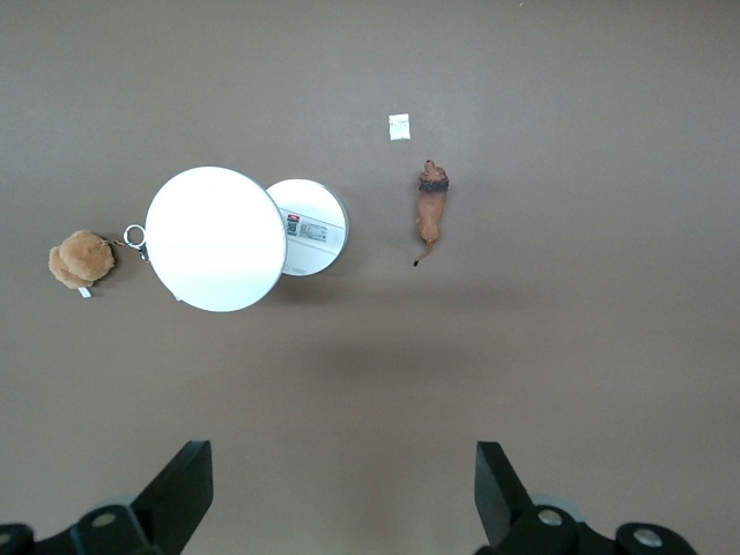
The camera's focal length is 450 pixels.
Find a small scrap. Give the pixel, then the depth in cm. column 399, row 126, 54 centimeters
